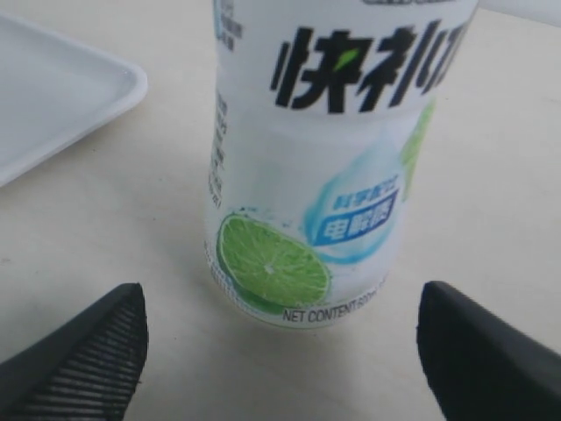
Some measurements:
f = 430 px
(1) Give me the range from the camera to the spot at pixel (79, 287). In mm, please.
Solution: It's roughly 160 mm from the lens.
(2) Give me the range from the camera to the spot at pixel (514, 110). In mm, please.
Solution: It's roughly 267 mm from the lens.
(3) Give me the range from the camera to the spot at pixel (57, 311). In mm, please.
Solution: It's roughly 152 mm from the lens.
